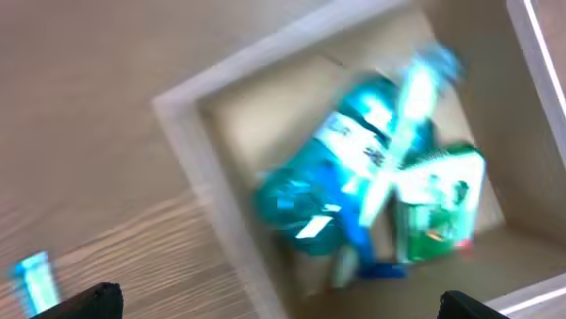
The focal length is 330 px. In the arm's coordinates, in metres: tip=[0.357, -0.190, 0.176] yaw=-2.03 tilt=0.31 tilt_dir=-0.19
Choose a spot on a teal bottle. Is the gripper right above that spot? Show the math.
Teal bottle: at (324, 178)
Where the gripper would land: (294, 198)
Offset right in the picture ≈ 0.022 m
Offset up in the picture ≈ 0.015 m
Picture right, in the arm's axes = (cos(yaw), sin(yaw)) = (cos(-2.03), sin(-2.03)) = (-0.443, -0.896)
Picture up, in the arm's axes = (-sin(yaw), cos(yaw)) = (0.896, -0.443)
Move = offset right × picture right + offset up × picture up = 0.022 × (-0.443, -0.896) + 0.015 × (0.896, -0.443) = (0.004, -0.026) m
New position = tip + move = (0.357, -0.190) + (0.004, -0.026) = (0.361, -0.216) m
Length of the move = √(0.004² + (-0.026)²) = 0.026 m
Lined up (within 0.02 m)? 0.026 ≥ 0.02, so no
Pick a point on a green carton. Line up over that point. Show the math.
Green carton: at (441, 205)
Where the gripper would land: (294, 198)
Offset right in the picture ≈ 0.101 m
Offset up in the picture ≈ 0.000 m
Picture right, in the arm's axes = (cos(yaw), sin(yaw)) = (cos(-2.03), sin(-2.03)) = (-0.443, -0.896)
Picture up, in the arm's axes = (-sin(yaw), cos(yaw)) = (0.896, -0.443)
Move = offset right × picture right + offset up × picture up = 0.101 × (-0.443, -0.896) + 0.000 × (0.896, -0.443) = (-0.045, -0.090) m
New position = tip + move = (0.357, -0.190) + (-0.045, -0.090) = (0.312, -0.280) m
Length of the move = √((-0.045)² + (-0.090)²) = 0.101 m
Lined up before moving (within 0.02 m)? 0.101 ≥ 0.02, so no
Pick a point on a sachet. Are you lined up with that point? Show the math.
Sachet: at (34, 283)
Where the gripper would land: (294, 198)
Offset right in the picture ≈ -0.254 m
Offset up in the picture ≈ -0.099 m
Picture right, in the arm's axes = (cos(yaw), sin(yaw)) = (cos(-2.03), sin(-2.03)) = (-0.443, -0.896)
Picture up, in the arm's axes = (-sin(yaw), cos(yaw)) = (0.896, -0.443)
Move = offset right × picture right + offset up × picture up = -0.254 × (-0.443, -0.896) + (-0.099) × (0.896, -0.443) = (0.024, 0.271) m
New position = tip + move = (0.357, -0.190) + (0.024, 0.271) = (0.381, 0.081) m
Length of the move = √(0.024² + 0.271²) = 0.272 m
Lined up (within 0.02 m)? 0.272 ≥ 0.02, so no
